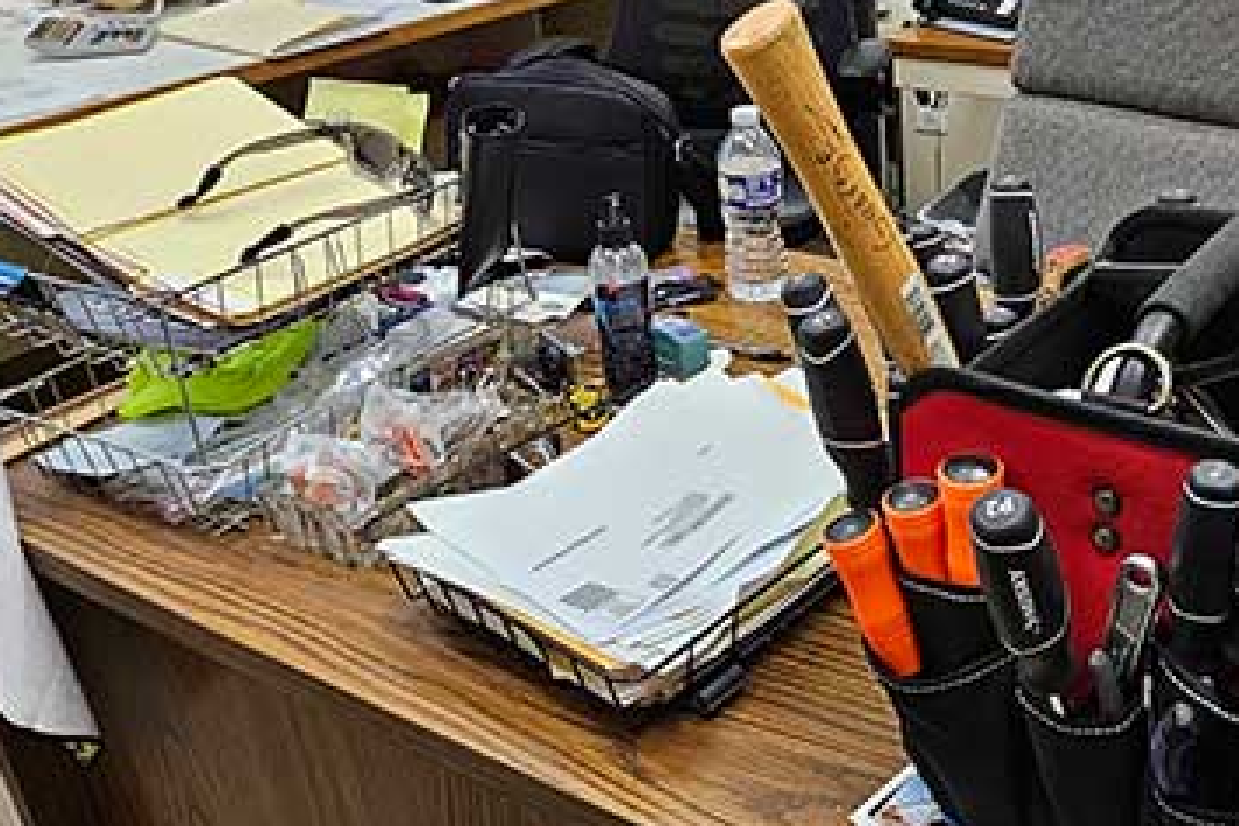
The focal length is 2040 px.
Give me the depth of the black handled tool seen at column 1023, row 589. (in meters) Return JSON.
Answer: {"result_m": 1.04}
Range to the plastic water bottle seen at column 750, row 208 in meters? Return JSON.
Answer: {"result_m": 1.76}
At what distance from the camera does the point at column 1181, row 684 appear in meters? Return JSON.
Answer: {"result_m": 1.05}
